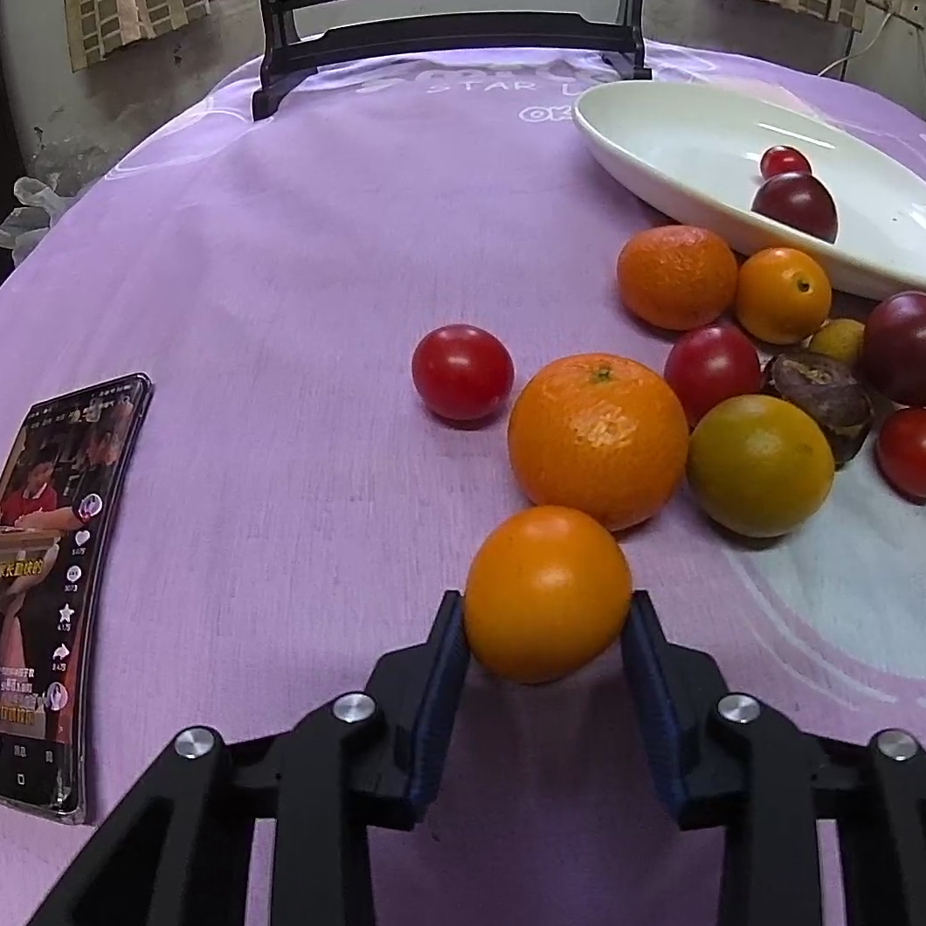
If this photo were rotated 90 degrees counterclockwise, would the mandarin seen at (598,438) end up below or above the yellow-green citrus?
below
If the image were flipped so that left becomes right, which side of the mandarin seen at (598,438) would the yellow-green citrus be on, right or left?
left
